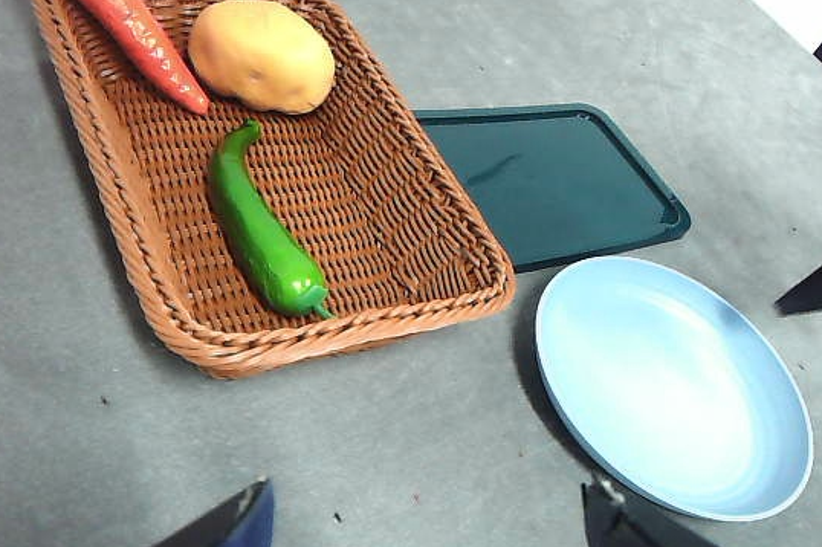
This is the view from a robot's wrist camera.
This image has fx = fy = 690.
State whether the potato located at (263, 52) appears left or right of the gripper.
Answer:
Easy: left.
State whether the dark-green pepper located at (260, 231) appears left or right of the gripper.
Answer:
Easy: left.
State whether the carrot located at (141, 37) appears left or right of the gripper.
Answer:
Easy: left.
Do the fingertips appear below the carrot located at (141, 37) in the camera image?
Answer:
Yes.
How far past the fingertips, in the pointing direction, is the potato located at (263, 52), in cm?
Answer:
Approx. 34.6 cm.
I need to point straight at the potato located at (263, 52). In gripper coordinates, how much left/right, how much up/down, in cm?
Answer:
It's 10.2 cm to the left and 9.8 cm up.
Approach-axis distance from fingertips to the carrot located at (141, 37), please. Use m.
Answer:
0.329 m in the pointing direction.
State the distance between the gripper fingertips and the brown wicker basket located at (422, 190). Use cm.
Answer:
It measures 31.6 cm.
